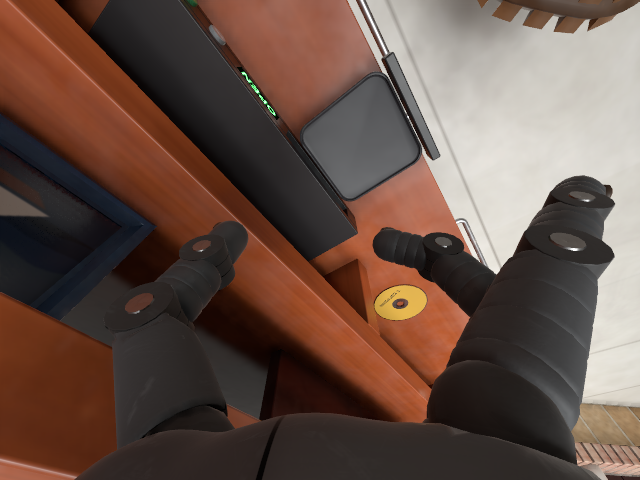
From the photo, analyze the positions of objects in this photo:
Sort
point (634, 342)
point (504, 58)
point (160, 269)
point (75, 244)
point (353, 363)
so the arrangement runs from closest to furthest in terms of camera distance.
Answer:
1. point (75, 244)
2. point (160, 269)
3. point (353, 363)
4. point (504, 58)
5. point (634, 342)

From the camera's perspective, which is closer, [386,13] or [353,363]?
[353,363]

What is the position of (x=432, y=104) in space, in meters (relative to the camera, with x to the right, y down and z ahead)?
(0.338, -0.407, 0.761)

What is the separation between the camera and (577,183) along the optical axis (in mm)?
93

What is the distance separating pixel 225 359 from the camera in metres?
0.361

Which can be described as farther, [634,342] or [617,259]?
[634,342]

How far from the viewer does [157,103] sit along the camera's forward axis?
301 millimetres

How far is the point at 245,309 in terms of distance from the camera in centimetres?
29.8

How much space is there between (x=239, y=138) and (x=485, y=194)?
92.8cm

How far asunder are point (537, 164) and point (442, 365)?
2.424 feet

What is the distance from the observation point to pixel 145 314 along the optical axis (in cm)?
8.1

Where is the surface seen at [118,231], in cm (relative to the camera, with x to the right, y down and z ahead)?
(-16.5, -0.7, 20.8)

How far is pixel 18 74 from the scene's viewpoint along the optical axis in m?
0.167

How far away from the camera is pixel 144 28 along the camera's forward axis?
261mm

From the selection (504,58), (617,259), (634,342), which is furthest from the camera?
(634,342)

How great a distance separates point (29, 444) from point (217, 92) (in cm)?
31.9

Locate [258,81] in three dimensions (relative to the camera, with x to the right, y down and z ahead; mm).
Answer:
(-81, -209, 333)

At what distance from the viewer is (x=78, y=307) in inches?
11.84

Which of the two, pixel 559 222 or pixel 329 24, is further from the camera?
pixel 329 24

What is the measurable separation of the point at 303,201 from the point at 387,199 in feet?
0.491

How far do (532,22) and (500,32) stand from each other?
263 millimetres

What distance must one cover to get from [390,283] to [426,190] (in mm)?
214

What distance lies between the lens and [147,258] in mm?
256
